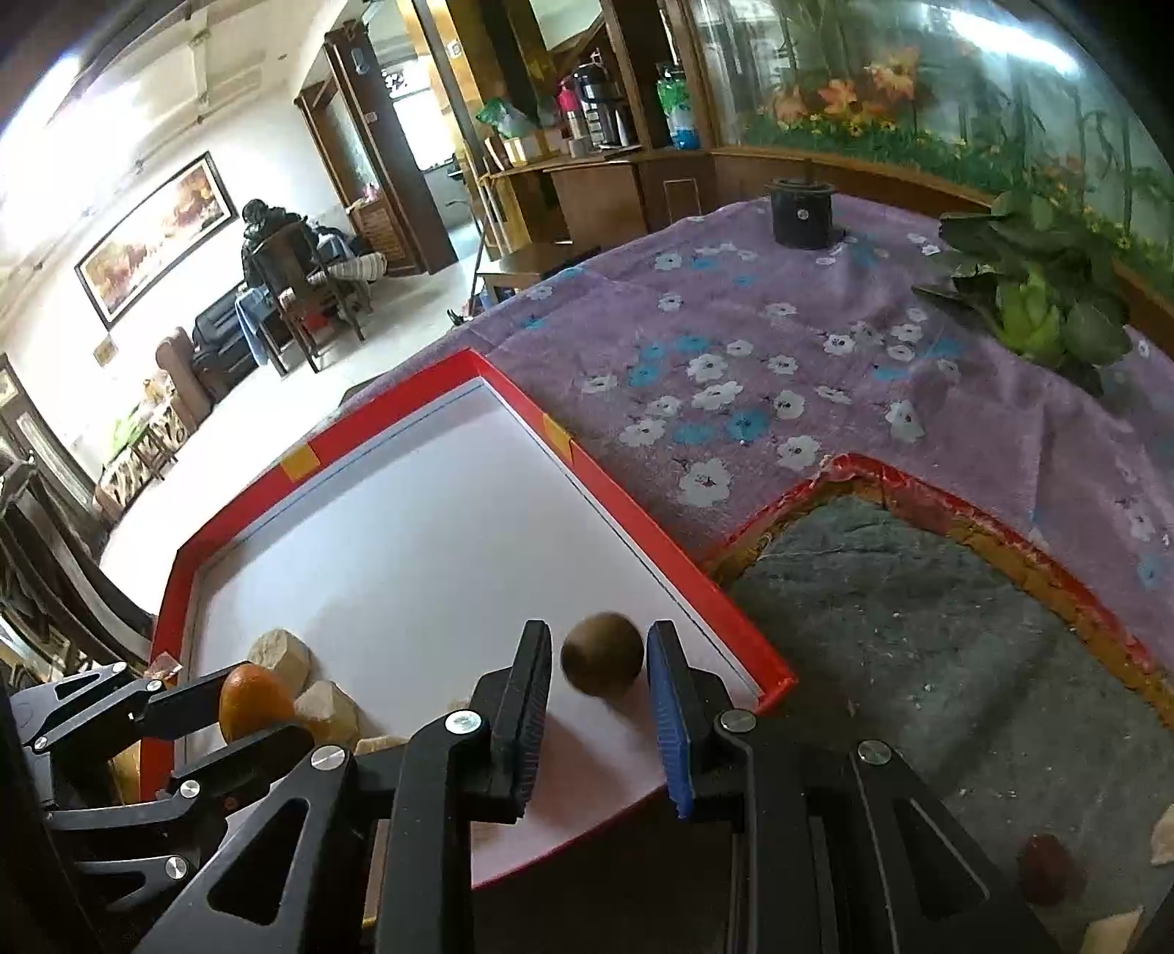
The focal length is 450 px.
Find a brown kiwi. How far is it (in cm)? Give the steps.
Position in the image: (601, 657)
Opposite edges: (576, 688), (630, 620)
Size in pixels = sqrt((630 - 576)^2 + (688 - 620)^2) = 87 px
Physical size ≈ 2.5 cm
Distance from the camera = focal length * physical size / size in pixels = 450 * 2.5 / 87 = 12.9 cm
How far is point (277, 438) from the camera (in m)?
2.006
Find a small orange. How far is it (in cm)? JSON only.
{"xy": [254, 700], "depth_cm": 10.6}
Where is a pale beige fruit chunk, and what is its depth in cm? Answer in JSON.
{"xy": [279, 650], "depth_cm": 14.9}
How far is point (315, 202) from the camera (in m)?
2.996
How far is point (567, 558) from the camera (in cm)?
17.1
